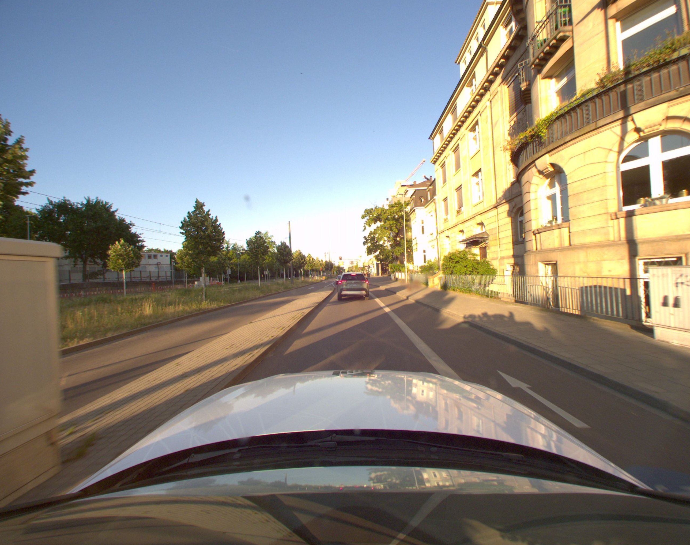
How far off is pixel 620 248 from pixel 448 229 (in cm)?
1925

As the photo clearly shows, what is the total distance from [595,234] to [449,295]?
708cm

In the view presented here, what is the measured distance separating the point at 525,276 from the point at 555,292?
1928mm

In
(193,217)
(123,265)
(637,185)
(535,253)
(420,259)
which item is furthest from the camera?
(420,259)

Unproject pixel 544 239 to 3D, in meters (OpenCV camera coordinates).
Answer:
(7.45, -1.20, 9.57)

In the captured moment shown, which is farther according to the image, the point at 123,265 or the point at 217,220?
the point at 123,265

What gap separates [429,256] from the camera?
1324 inches

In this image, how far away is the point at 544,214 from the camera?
395 inches

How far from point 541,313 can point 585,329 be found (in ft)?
6.88

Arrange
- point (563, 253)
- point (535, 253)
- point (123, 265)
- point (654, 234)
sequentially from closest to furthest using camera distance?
point (654, 234) < point (563, 253) < point (535, 253) < point (123, 265)

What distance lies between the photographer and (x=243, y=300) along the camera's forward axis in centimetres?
1680

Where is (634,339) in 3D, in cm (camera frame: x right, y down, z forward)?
(539, 124, 474)

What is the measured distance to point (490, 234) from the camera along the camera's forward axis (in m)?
18.1

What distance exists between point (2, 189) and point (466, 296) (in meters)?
16.3

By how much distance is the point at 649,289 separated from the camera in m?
4.72

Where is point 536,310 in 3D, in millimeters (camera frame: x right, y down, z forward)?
(6120, 1191, 8181)

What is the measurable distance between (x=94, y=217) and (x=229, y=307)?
152 feet

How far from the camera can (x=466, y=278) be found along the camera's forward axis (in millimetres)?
16929

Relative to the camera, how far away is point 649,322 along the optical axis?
15.6 ft

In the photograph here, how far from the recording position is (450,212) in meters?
25.7

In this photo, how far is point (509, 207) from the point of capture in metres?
15.6

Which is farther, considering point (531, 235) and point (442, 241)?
point (442, 241)

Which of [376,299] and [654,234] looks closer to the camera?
[654,234]
